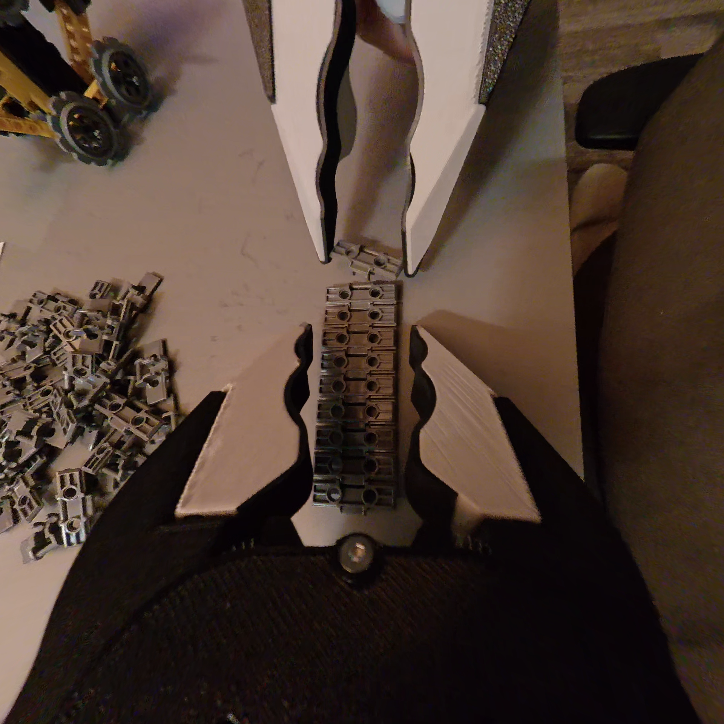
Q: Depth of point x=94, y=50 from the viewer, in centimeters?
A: 19.6 centimeters
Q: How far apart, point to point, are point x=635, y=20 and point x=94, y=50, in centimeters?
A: 173.5 centimeters
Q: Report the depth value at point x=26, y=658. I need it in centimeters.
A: 14.6 centimeters
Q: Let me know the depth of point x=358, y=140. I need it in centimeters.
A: 19.3 centimeters
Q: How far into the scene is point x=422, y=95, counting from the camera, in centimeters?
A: 10.5 centimeters
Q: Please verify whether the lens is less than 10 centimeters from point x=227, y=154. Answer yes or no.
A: No
